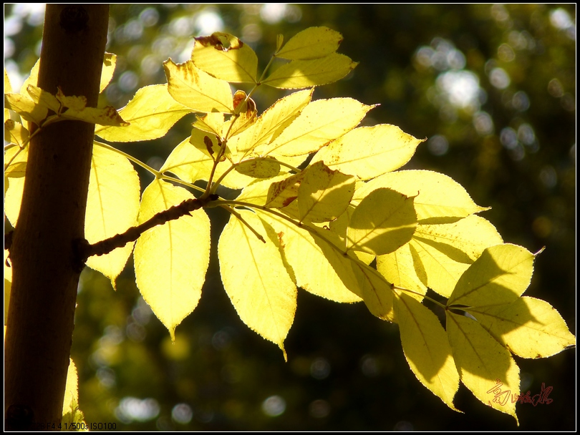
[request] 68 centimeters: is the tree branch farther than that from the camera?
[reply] nope
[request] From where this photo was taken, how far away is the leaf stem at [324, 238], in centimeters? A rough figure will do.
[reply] around 32 centimeters
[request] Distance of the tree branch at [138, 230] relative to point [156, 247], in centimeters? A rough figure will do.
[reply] around 3 centimeters
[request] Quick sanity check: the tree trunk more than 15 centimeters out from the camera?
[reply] yep
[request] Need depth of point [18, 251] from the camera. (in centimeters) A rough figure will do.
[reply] around 32 centimeters
